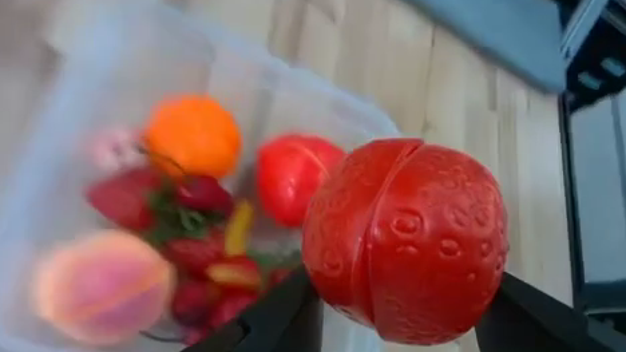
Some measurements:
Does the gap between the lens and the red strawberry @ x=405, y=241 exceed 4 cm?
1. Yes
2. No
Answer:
1
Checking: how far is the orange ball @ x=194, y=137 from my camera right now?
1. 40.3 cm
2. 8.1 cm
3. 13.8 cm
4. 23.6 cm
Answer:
4
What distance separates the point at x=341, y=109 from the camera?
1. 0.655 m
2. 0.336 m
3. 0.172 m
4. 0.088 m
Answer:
2
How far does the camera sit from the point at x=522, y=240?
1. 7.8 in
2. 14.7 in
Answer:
2
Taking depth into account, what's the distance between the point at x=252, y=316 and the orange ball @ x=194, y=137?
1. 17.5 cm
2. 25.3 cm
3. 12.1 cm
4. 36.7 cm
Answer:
1
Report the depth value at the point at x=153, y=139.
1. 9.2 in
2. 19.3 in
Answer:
1
